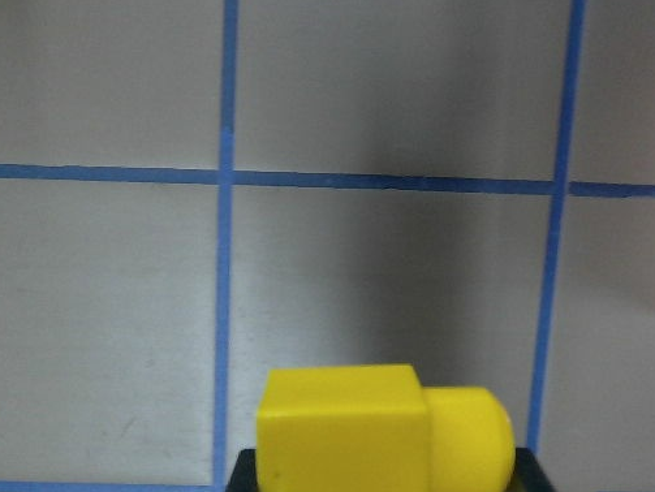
Please report the distance between the lens and the surface at 387,182. 0.439 m.
Give me the depth of the surface at 469,9. 0.424 m.
In three-dimensional space, how far apart are the surface at 271,87 and the surface at 603,484? 0.403 m.
What is the Euclidean distance between the surface at 387,182 and the surface at 600,142? 0.160 m.
How far back from the lens is the surface at 281,336? 0.455 m.
